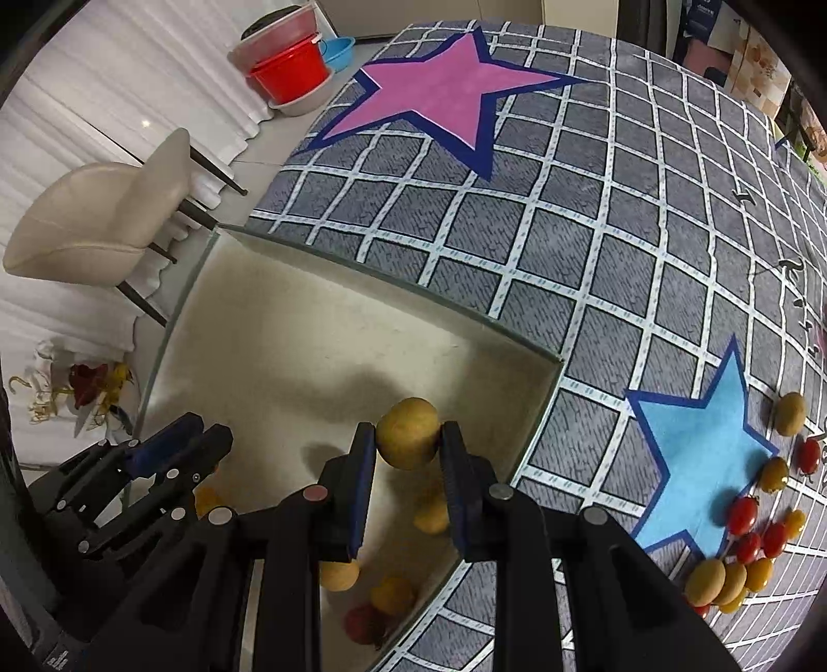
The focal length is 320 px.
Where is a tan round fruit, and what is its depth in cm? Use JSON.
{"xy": [409, 428], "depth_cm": 11.0}
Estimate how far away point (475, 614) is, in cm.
11.7
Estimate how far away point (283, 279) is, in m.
0.18
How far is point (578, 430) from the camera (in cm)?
12.5
